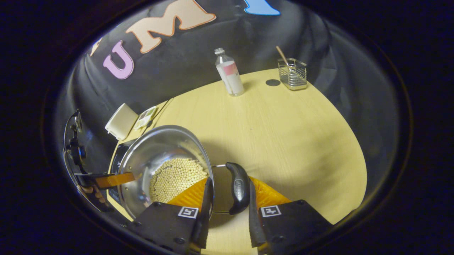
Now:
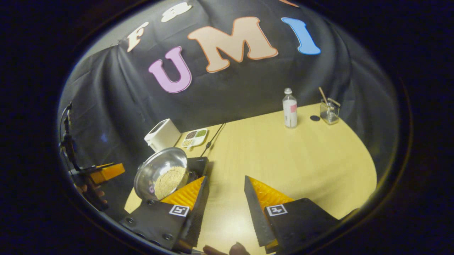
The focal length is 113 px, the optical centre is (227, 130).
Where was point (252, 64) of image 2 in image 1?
[185, 34]
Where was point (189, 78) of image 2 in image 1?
[131, 63]
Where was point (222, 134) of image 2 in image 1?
[167, 110]
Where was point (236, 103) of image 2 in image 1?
[178, 76]
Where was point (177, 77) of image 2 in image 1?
[123, 64]
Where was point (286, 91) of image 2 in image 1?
[216, 51]
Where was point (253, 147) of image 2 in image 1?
[185, 123]
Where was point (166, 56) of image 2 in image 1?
[113, 50]
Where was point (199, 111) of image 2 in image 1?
[147, 91]
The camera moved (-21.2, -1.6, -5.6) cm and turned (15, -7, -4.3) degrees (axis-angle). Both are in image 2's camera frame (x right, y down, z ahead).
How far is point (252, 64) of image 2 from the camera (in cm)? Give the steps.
Same point in image 1: (185, 34)
Lens distortion: too large to triangulate
Depth by eye ≈ 43.9 cm
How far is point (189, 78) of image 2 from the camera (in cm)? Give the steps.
Same point in image 1: (131, 63)
Lens distortion: too large to triangulate
Depth by eye ≈ 52.6 cm
